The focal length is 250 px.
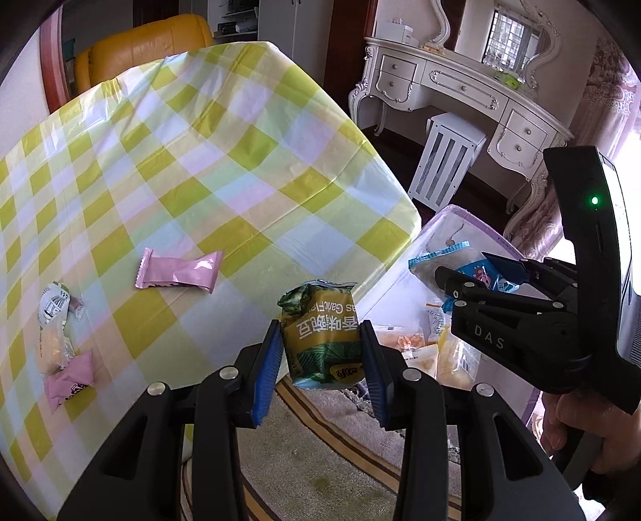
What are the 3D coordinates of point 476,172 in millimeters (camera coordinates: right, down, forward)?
(1085, -661, 1393)

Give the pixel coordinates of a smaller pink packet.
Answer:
[69,378]

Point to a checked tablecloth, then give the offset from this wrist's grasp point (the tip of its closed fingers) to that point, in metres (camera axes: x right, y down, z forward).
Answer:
(208, 168), offset (-0.148, -0.164, 0.153)

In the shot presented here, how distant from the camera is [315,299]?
109 millimetres

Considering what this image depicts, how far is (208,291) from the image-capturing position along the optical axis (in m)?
0.185

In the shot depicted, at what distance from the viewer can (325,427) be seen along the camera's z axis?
0.429 ft

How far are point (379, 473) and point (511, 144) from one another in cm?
130.5

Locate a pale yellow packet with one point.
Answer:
(52,347)

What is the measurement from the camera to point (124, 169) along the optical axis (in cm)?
27.4

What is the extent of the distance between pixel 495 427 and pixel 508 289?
159 millimetres

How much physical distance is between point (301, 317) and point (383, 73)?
1.408 metres

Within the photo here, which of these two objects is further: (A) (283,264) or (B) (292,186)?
(B) (292,186)

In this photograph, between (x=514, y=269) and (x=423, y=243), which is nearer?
(x=514, y=269)

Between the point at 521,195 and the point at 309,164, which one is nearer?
the point at 309,164

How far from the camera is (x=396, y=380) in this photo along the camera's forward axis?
7.5cm

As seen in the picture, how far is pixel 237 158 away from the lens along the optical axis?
296 mm

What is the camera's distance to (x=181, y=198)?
254 millimetres

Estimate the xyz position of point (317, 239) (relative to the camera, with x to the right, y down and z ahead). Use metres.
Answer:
(-0.004, -0.026, 0.236)

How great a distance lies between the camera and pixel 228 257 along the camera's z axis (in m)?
0.214

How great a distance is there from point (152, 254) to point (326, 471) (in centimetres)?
21.7

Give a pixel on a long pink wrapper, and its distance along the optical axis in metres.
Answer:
(178, 269), 0.177 metres
